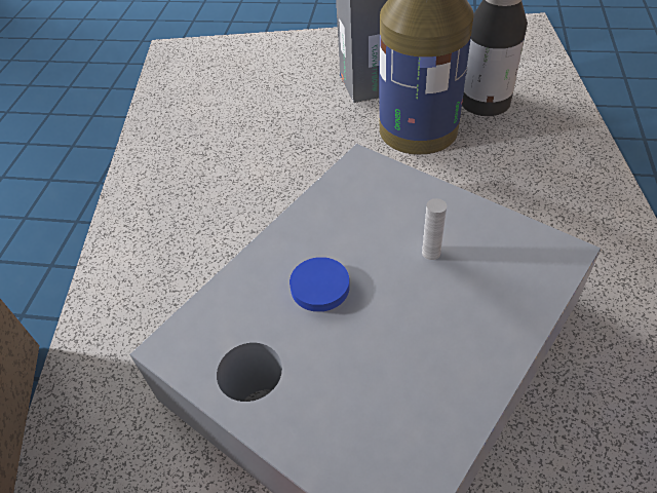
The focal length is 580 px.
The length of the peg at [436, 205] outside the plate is 4 centimeters.
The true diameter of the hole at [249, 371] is 3 centimeters.
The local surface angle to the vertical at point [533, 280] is 90 deg.
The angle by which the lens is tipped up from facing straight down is 41 deg.
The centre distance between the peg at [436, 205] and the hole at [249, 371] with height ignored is 13 centimeters.
